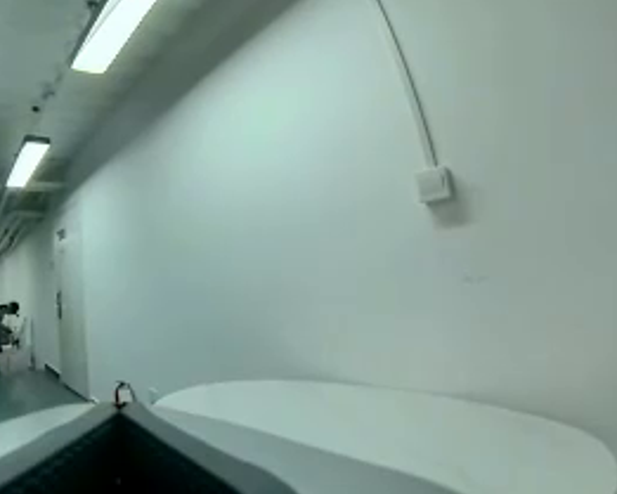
What's the distance to pixel (x=313, y=412) from the camera position? [m] Answer in a sentence.
=> I'd estimate 1.02 metres.
Is pixel (x=197, y=348) nearer the camera than pixel (x=5, y=202) is? Reply YES or NO.
=> YES
What is the depth value of pixel (x=426, y=22)? [m] Answer in a sentence.
=> The camera is 1.05 metres from pixel (x=426, y=22).
